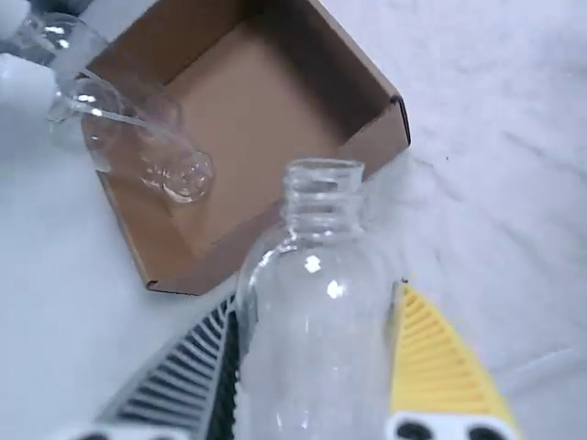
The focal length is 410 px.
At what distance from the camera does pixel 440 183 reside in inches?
8.77

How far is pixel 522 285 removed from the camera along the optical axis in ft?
0.656

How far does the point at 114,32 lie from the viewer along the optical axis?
0.316 metres

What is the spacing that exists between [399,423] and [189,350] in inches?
2.34

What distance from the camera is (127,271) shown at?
0.875 ft

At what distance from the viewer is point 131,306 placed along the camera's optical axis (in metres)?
0.260

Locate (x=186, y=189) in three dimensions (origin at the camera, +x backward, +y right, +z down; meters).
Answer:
(-0.264, -0.069, -0.020)

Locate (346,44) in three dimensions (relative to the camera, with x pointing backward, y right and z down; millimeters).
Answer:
(-187, 23, -80)

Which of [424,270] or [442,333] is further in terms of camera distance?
[424,270]

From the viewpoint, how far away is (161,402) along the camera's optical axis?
0.100 m

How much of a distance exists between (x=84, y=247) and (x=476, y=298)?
243mm

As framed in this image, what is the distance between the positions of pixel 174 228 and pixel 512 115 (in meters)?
0.203

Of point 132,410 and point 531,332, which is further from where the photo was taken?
point 531,332

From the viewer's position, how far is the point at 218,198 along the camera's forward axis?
0.257 meters

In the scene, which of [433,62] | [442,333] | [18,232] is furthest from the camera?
[18,232]

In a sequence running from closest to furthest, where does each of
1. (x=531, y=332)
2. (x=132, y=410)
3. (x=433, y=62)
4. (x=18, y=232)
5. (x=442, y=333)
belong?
(x=132, y=410), (x=442, y=333), (x=531, y=332), (x=433, y=62), (x=18, y=232)

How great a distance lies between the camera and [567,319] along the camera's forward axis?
0.628 feet

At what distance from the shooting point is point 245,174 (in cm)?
25.5

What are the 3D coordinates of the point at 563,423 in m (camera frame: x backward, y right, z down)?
(-0.182, 0.119, 0.090)

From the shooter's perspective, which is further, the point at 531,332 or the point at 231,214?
the point at 231,214

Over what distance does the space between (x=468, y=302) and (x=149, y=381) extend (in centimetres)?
15.8

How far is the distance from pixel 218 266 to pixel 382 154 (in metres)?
0.106

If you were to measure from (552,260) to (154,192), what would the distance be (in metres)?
0.227
